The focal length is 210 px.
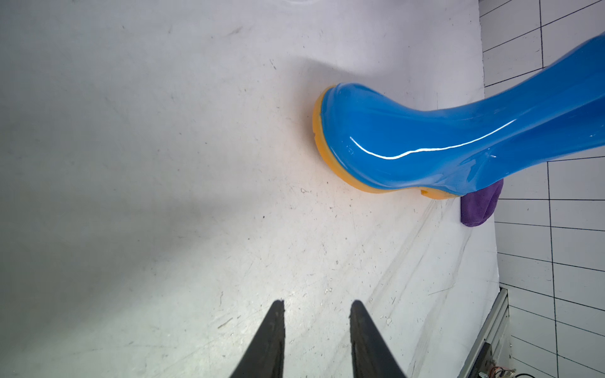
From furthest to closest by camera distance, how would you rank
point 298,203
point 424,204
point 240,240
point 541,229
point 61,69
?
1. point 541,229
2. point 424,204
3. point 298,203
4. point 240,240
5. point 61,69

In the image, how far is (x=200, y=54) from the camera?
0.124 meters

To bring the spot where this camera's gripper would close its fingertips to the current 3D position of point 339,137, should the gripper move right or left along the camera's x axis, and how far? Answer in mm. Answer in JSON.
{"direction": "right", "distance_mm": 21}

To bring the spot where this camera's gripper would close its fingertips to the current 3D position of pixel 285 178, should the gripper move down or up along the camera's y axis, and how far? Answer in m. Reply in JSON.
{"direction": "up", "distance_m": 0.057}

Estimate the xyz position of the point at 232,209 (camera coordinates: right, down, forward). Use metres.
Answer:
(-0.048, 0.013, 0.135)

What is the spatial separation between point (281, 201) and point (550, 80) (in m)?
0.190

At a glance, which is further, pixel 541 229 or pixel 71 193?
pixel 541 229

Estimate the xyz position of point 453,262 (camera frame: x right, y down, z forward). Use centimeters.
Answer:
(24.6, 11.7, 35.8)

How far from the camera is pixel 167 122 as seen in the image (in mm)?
114

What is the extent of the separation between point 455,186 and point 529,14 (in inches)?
21.71

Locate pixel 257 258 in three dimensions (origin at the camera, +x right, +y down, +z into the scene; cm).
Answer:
(-3.4, 4.5, 14.5)

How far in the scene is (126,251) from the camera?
103 millimetres

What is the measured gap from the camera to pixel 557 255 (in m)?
0.472

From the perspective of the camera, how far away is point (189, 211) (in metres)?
0.120

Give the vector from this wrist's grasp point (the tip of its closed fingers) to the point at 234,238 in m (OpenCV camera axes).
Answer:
(-0.047, -0.020, 0.041)

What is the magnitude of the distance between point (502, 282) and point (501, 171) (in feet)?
1.768

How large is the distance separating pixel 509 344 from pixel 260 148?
0.788 m

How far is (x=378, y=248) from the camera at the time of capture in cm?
22.9

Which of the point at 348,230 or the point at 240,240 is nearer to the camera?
the point at 240,240

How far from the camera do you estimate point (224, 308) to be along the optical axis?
5.19 inches

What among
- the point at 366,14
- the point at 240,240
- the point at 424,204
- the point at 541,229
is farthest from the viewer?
the point at 541,229

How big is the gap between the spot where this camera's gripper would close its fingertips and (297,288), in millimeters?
74

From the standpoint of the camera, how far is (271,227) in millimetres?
152

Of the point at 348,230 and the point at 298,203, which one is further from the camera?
the point at 348,230

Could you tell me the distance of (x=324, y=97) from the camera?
0.147 m

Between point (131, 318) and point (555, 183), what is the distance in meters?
0.724

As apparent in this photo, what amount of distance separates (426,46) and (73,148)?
39.1 centimetres
